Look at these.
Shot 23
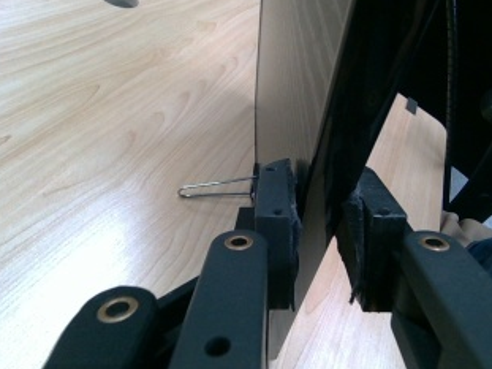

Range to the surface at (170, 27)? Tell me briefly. I'd say 46 centimetres.
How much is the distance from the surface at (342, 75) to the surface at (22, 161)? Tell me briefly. Straight line: 29 centimetres.
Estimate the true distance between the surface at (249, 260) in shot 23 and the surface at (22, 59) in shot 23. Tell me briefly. About 37 centimetres.
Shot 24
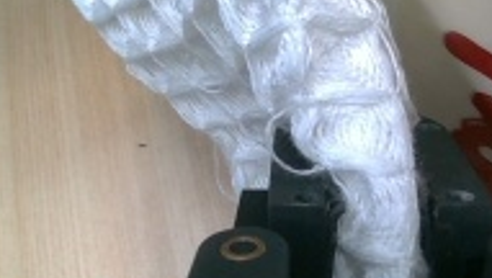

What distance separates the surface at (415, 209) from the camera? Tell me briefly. Close to 8 centimetres.
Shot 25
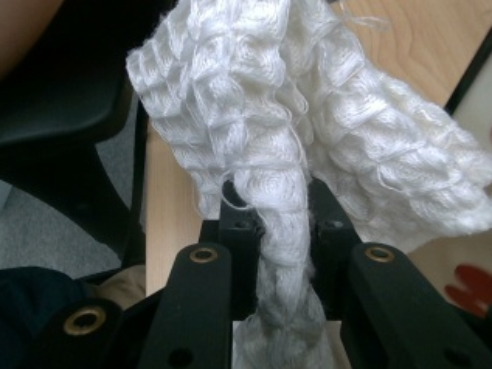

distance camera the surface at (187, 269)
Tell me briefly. Close to 7 centimetres.
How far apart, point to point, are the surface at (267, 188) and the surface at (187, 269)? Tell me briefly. Approximately 3 centimetres.
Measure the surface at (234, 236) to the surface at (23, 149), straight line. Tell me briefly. Best guess: 20 centimetres.
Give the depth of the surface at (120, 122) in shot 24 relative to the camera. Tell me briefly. The depth is 19 centimetres.
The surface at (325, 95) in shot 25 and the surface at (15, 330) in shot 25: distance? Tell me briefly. ~27 centimetres
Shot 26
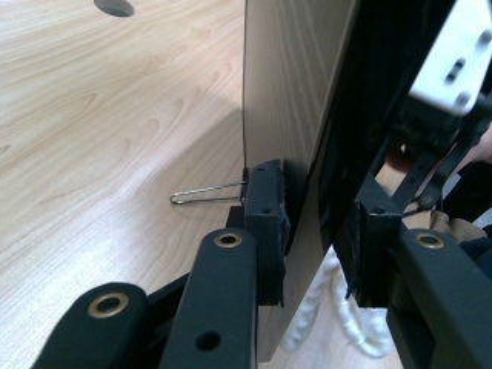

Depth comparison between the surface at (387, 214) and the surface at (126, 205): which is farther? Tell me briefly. The surface at (126, 205) is further.
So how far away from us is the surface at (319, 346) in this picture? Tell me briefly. The camera is 28 centimetres from the surface at (319, 346).
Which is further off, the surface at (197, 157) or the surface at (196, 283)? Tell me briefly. The surface at (197, 157) is the more distant one.
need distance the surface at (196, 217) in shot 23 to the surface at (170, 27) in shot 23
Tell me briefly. My estimate is 28 centimetres.
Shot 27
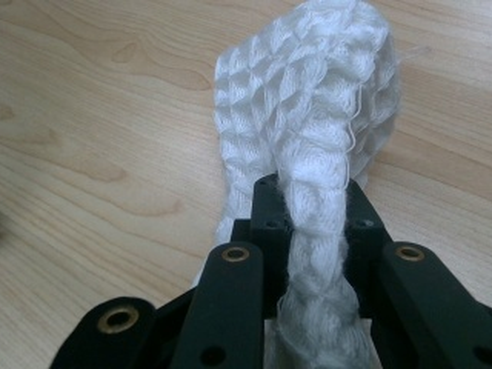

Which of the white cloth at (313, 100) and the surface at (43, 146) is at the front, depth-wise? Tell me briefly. The white cloth at (313, 100) is closer to the camera.
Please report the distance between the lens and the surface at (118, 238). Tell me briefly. Depth: 15 centimetres.
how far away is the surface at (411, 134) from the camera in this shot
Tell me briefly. I'd estimate 13 centimetres.
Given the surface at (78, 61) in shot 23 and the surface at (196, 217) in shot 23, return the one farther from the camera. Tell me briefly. The surface at (78, 61) in shot 23.
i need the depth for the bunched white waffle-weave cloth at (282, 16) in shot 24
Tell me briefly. Looks like 8 centimetres.
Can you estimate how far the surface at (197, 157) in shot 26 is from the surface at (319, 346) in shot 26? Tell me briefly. Roughly 22 centimetres.
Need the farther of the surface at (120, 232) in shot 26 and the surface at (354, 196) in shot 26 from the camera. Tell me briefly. It's the surface at (120, 232) in shot 26.
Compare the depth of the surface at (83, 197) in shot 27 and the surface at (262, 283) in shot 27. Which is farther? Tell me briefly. The surface at (83, 197) in shot 27.
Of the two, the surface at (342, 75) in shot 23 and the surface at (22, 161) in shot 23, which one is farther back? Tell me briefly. The surface at (22, 161) in shot 23, it's more distant.
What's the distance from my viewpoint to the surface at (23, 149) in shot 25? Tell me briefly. Close to 21 centimetres.
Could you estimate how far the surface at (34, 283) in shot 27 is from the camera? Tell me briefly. It's roughly 15 centimetres from the lens.
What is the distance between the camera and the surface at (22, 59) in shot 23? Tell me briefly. Its depth is about 34 centimetres.
